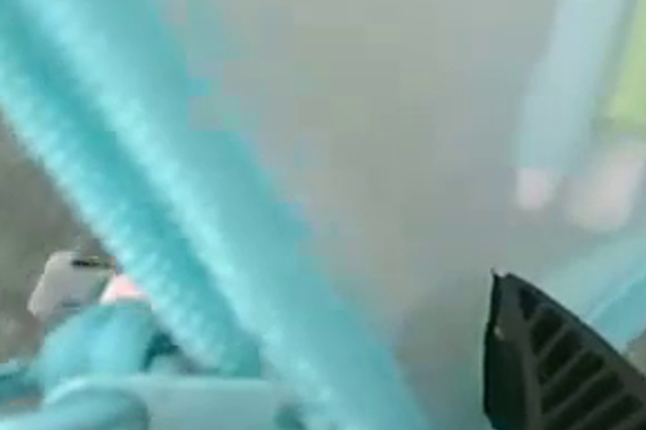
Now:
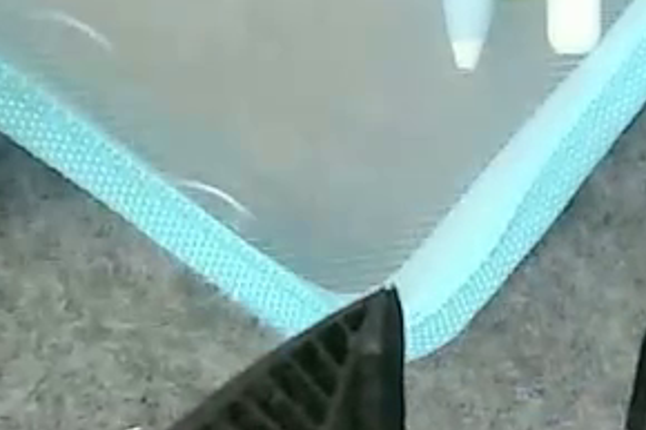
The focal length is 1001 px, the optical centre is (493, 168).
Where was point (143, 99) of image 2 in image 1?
hidden
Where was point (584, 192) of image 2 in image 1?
out of view
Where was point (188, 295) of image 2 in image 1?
out of view
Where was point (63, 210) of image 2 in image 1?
out of view
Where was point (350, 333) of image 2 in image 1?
on the gripper
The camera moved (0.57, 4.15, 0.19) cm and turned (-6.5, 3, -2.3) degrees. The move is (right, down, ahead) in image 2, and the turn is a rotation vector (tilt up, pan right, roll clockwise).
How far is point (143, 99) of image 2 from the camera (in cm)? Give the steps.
Match in image 1: hidden, so can't triangulate
Depth ~ 20.3 cm
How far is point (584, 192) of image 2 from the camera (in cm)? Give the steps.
Match in image 1: out of view, so can't triangulate
Depth ~ 21.6 cm
